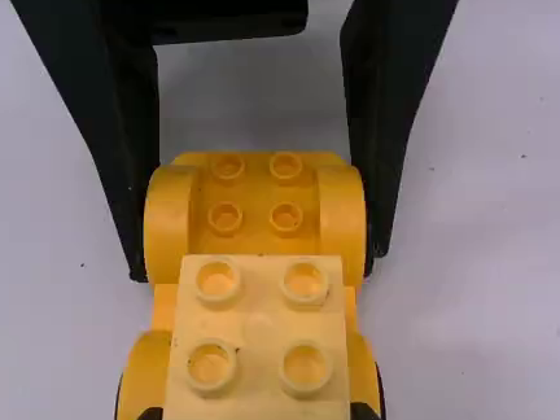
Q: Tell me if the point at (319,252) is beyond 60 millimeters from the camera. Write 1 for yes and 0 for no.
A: 1
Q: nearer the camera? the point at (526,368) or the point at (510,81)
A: The point at (526,368)
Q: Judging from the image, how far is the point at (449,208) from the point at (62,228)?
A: 123 millimeters
